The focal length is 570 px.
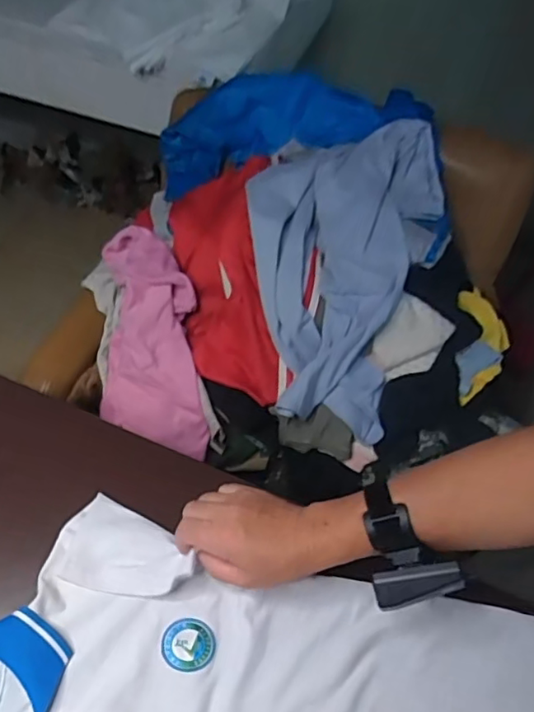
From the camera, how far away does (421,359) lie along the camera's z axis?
90.3cm

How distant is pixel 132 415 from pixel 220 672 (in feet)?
1.529

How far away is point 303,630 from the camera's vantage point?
52.9 centimetres

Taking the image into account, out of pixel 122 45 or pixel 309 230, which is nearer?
pixel 309 230

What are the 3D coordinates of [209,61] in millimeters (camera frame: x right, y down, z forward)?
(-130, -523, 1259)

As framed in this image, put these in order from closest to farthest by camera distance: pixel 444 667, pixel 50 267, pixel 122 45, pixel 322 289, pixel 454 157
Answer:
1. pixel 444 667
2. pixel 322 289
3. pixel 454 157
4. pixel 122 45
5. pixel 50 267

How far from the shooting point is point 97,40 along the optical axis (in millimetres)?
1202

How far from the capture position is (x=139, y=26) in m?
1.214

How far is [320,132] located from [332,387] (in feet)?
1.348

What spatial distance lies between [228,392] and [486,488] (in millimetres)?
483

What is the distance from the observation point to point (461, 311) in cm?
98.0

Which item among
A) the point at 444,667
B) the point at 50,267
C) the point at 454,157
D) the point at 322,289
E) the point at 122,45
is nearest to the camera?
the point at 444,667

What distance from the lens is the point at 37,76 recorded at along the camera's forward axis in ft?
4.315

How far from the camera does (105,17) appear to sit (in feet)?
3.928

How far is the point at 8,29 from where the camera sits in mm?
1233

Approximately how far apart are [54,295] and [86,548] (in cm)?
161.2

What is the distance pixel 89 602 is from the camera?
0.520m

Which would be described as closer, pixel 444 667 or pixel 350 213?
pixel 444 667

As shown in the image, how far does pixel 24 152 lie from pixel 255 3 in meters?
1.184

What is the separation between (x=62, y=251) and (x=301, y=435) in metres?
1.476

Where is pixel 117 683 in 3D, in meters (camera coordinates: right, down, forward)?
(-0.140, 0.309, 0.472)

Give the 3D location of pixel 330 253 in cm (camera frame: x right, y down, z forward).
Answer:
(7.5, -12.4, 88.9)

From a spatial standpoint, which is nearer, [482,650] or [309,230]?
[482,650]
